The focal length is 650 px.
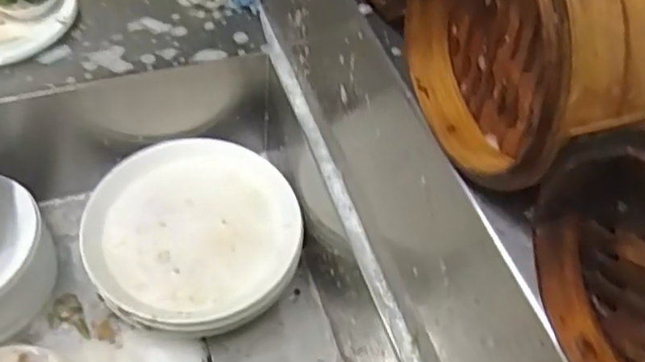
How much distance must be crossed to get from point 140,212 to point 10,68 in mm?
234

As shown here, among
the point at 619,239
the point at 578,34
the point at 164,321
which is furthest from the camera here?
the point at 164,321

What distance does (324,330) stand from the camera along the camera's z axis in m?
0.796

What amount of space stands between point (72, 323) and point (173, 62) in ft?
1.113

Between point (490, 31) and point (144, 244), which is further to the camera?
point (144, 244)

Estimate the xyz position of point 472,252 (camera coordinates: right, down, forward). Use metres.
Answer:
(0.174, 0.082, 0.770)

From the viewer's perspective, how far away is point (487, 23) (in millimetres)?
410

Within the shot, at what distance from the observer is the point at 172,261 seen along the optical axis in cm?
79.1

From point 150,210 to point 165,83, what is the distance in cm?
16.1

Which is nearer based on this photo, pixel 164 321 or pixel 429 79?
pixel 429 79

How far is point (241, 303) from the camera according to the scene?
0.734 meters

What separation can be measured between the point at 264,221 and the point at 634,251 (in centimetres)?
53.5

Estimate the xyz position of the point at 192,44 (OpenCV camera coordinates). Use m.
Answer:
(-0.165, -0.173, 0.806)

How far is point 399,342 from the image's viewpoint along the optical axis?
59.2 centimetres

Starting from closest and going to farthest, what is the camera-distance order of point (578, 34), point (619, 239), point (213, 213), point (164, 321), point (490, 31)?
point (578, 34)
point (619, 239)
point (490, 31)
point (164, 321)
point (213, 213)

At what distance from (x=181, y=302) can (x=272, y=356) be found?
0.127 m

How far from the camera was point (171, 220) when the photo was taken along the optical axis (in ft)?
2.670

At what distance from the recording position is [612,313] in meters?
0.353

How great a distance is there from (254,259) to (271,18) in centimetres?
34.4

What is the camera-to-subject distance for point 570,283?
36.2cm

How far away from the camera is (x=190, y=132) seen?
0.879m

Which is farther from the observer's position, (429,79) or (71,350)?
(71,350)

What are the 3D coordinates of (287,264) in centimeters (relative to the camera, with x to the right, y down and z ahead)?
(-4.1, 9.5, 75.3)
